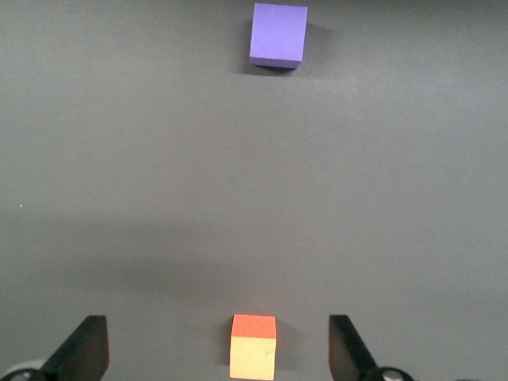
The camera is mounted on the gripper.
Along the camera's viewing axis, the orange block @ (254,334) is 19.8 in out.
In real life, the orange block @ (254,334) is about 3.2 in long.
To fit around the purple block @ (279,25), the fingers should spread 2.3 in.
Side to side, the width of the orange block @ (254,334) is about 2.3 in.
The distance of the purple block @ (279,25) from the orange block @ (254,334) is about 15.2 in.
